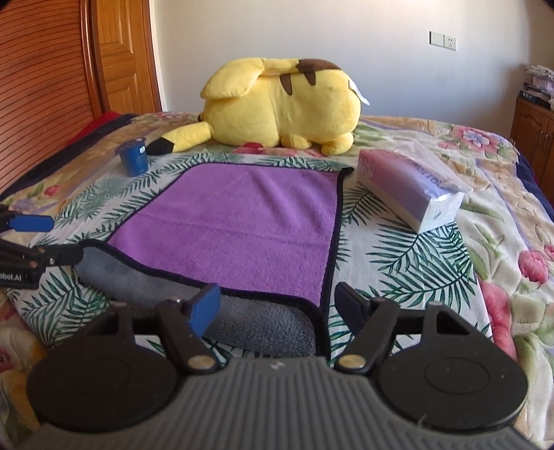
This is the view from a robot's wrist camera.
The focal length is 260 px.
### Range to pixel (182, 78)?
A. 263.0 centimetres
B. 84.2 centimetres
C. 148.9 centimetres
C

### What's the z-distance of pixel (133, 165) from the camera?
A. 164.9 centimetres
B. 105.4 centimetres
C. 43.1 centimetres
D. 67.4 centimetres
C

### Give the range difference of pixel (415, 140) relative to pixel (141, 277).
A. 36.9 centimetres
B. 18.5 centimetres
A

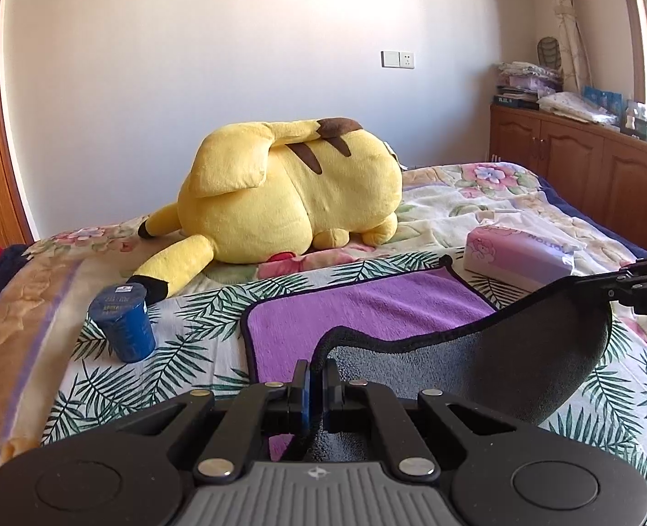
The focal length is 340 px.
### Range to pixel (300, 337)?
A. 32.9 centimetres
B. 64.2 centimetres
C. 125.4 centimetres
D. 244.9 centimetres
A

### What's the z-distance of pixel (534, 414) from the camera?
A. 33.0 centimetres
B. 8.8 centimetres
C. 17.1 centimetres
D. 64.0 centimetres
C

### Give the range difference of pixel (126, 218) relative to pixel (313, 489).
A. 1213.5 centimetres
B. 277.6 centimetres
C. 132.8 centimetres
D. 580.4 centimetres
C

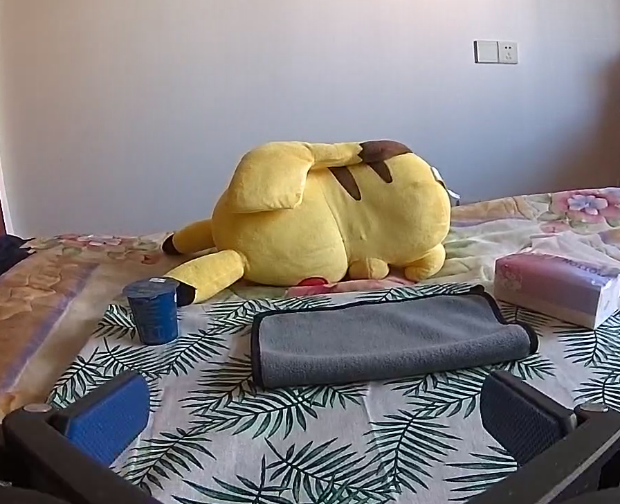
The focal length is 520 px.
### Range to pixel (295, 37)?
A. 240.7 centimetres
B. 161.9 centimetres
B

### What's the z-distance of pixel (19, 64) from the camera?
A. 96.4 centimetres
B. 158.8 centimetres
B

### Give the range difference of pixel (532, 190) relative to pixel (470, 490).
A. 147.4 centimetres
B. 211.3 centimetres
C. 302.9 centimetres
A

